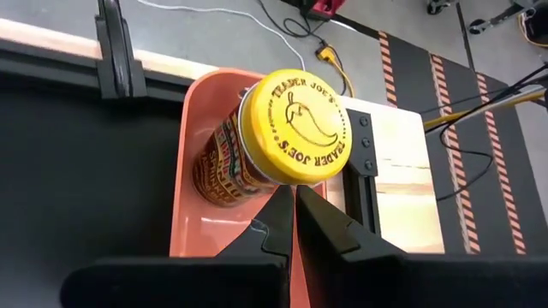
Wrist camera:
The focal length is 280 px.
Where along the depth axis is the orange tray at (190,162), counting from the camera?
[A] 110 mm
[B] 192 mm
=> [B] 192 mm
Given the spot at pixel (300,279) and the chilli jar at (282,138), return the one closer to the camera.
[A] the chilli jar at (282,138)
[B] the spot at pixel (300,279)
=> [A] the chilli jar at (282,138)
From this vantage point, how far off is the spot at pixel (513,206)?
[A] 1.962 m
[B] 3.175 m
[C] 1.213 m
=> [A] 1.962 m
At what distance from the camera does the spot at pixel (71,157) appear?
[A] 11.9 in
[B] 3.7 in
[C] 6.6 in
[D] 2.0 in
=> [C] 6.6 in
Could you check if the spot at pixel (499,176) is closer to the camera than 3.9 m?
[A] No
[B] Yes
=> [B] Yes
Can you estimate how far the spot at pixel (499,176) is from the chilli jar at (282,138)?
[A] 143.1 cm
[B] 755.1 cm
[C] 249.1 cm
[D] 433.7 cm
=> [C] 249.1 cm
